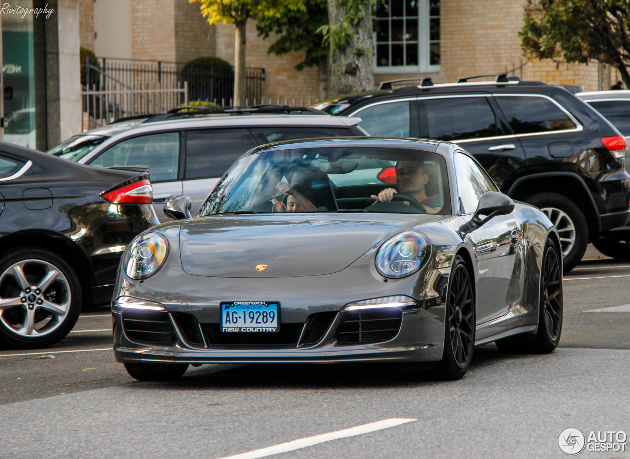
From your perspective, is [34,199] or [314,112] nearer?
[34,199]

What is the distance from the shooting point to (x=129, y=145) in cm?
2006

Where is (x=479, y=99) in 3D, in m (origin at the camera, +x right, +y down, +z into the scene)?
(1.87, -1.48, 23.00)

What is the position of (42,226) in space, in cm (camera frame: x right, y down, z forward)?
(-200, -2, 1486)

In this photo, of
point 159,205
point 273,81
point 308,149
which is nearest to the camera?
point 308,149

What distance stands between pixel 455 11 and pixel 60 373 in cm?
4831

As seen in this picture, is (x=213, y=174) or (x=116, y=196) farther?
(x=213, y=174)

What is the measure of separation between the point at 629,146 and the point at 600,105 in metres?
0.95

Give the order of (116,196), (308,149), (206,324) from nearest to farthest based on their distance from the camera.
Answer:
(206,324)
(308,149)
(116,196)

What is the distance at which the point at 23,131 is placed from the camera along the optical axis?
121ft

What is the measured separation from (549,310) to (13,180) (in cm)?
410

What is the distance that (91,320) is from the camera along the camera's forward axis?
61.5ft

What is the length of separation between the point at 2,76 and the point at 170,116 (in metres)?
15.5

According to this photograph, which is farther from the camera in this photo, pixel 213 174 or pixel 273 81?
pixel 273 81

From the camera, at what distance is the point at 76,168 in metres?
15.6

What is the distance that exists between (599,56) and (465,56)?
14.1 meters

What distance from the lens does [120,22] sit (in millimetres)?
68250

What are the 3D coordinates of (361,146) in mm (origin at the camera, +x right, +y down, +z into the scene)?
(295, -535, 12961)

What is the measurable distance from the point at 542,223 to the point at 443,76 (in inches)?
1836

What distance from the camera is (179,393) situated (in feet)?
35.4

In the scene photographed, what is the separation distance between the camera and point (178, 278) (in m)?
10.8

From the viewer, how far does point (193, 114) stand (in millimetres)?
21453

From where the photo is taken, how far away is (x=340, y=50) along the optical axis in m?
34.5
